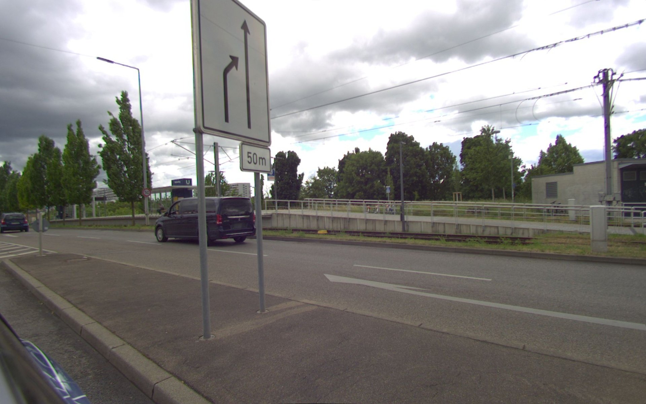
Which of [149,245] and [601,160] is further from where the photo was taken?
[601,160]

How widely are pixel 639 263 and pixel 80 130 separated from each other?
132ft

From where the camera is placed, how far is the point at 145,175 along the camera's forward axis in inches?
1026

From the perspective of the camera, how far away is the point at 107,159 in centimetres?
2504

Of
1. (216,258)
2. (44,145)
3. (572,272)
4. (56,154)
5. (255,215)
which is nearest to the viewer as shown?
(572,272)

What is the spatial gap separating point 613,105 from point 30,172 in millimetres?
52094

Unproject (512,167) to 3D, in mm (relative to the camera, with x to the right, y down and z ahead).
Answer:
(16775, -2824, 28946)

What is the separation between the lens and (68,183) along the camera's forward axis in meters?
31.7

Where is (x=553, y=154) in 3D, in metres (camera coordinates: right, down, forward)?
(28.99, -5.52, 41.29)

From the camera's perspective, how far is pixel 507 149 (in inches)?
1184

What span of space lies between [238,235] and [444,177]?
39.3 meters

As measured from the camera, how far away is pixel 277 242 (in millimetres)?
13475

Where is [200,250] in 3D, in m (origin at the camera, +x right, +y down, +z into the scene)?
(-4.15, 1.69, 11.85)

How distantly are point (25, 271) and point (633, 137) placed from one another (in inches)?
2198

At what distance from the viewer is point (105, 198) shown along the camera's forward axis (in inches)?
1948

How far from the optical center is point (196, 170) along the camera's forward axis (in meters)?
3.39

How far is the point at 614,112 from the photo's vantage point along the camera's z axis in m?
16.8

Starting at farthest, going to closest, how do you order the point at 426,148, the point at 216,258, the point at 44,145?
1. the point at 426,148
2. the point at 44,145
3. the point at 216,258

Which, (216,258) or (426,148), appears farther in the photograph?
(426,148)

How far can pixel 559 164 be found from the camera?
130ft

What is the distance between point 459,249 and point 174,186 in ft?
105

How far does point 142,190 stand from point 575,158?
45.8m

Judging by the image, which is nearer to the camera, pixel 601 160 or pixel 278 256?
pixel 278 256
